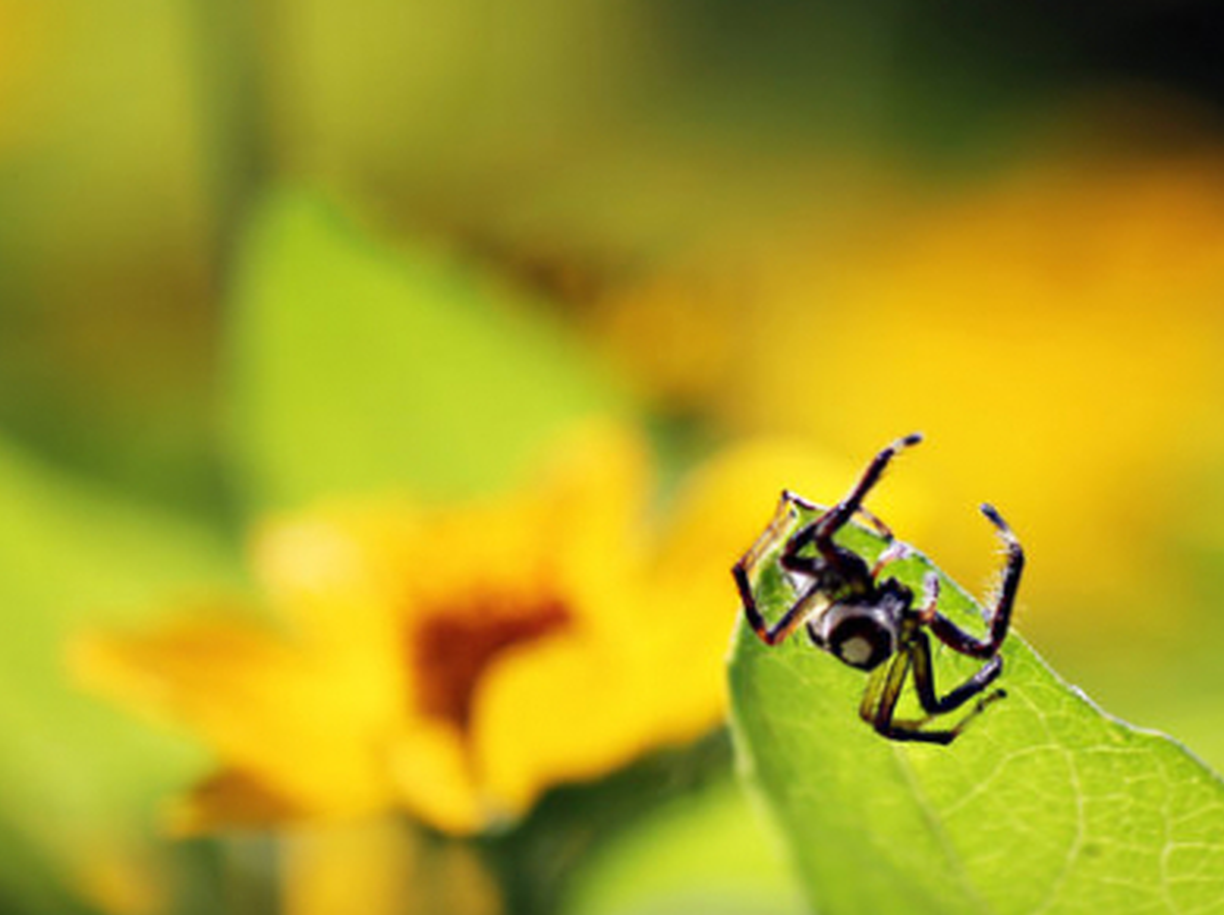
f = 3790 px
Q1. The flower center @ (473, 652) or the surface at (517, 448), farther from camera?
A1. surface at (517, 448)

Q2. The surface at (127, 740) or the spider @ (879, 611), farther from camera?
A2. surface at (127, 740)

Q3. The surface at (936, 907) or the yellow petal @ (250, 705), farther from camera?
A3. yellow petal @ (250, 705)

Q4. How far is the surface at (854, 797) from me, looking through this camera in millimeters? Leave out the unit.
A4. 164

